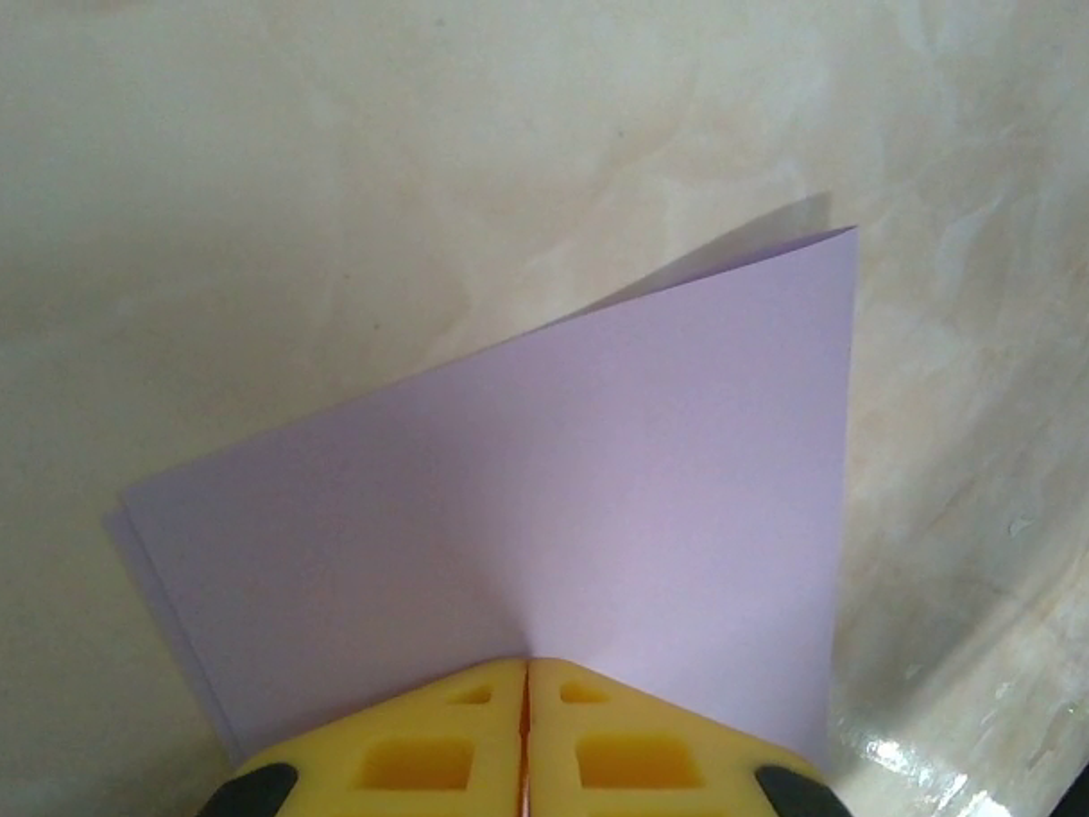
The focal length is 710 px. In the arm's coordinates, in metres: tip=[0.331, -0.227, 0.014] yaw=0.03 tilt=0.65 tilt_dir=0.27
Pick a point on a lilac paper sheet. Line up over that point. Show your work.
Lilac paper sheet: at (604, 491)
Going straight down, the gripper lands at: (521, 690)
Error right in the picture ~ 0.013 m
Error up in the picture ~ 0.026 m
Picture right, in the arm's axes = (cos(yaw), sin(yaw)) = (cos(0.03), sin(0.03)) = (1.000, 0.030)
Picture up, in the arm's axes = (-sin(yaw), cos(yaw)) = (-0.030, 1.000)
Move = error right * picture right + error up * picture up = 0.013 * (1.000, 0.030) + 0.026 * (-0.030, 1.000) = (0.012, 0.026) m
Target = tip + move = (0.331, -0.227) + (0.012, 0.026) = (0.343, -0.201) m
Distance to move = sqrt(0.012**2 + 0.026**2) = 0.029 m
Already lined up (within 0.02 m)? 0.029 >= 0.02, so no
